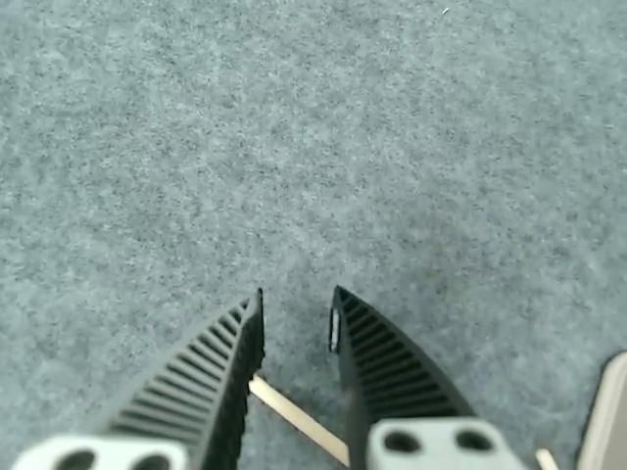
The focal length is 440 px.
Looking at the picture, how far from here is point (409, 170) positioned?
18.1cm

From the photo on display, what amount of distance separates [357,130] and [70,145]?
0.112m

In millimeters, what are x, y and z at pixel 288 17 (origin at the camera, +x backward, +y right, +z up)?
(-193, -10, 97)

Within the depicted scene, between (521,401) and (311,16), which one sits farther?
(311,16)

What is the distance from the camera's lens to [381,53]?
0.636 feet

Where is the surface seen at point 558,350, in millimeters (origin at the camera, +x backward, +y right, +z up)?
(-171, 95, -43)

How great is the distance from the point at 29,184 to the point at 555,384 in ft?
0.691

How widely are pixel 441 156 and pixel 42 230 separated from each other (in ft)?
0.515

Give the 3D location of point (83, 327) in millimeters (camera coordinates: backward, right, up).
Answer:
(-155, -79, -31)

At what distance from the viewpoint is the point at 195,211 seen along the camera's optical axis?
16.8 cm

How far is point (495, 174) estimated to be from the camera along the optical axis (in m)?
0.186

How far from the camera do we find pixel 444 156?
18.5 cm

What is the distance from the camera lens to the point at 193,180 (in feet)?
0.561

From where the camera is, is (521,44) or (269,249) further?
(521,44)

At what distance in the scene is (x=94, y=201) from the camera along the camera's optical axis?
166 millimetres

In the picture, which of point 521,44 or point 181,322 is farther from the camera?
point 521,44

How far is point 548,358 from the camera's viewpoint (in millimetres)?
169

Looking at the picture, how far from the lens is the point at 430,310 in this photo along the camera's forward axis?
0.552ft

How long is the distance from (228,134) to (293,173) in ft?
0.100

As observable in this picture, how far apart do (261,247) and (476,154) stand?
0.325 ft

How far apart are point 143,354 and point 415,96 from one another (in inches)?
5.88
